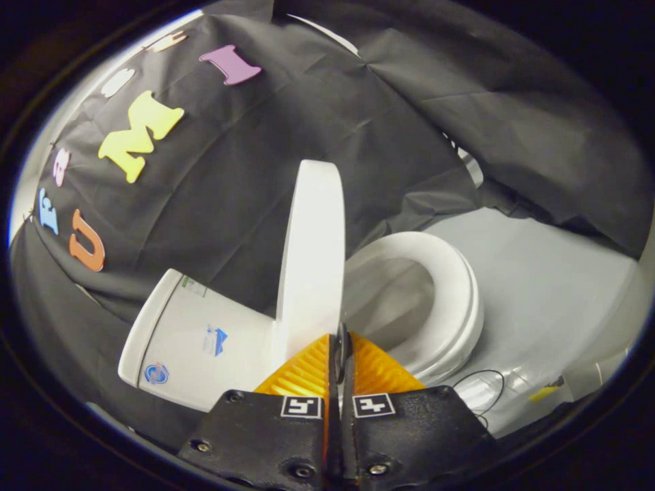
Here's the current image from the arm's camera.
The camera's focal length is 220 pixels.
Pick the nearer of the tank near (x=196, y=341) and point (x=265, y=324). Answer in a sentence.
=> Pretty sure it's the tank near (x=196, y=341).
Find the distance between point (x=328, y=127) and the camera. (Unit: centimeters) Tell me briefly.
=> Around 79.5 centimeters.
Compute the depth of point (x=468, y=246) in camera coordinates. (Unit: centimeters) Tell me briefly.
=> Roughly 77.4 centimeters.
Check which of point (x=237, y=297) and point (x=393, y=144) is farther from the camera. Answer in a sentence.
=> The farther one is point (x=237, y=297).
Point (x=252, y=174) is less than 100 centimeters from camera, true? Return a boolean.
=> True
Given 70 centimeters, is point (x=452, y=288) nearer the camera than that? Return a boolean.
=> True
how far is it point (x=452, y=288) to the tank near (x=196, y=341)
(Unit: centimeters) Tell me briefly.
=> Around 48.5 centimeters.
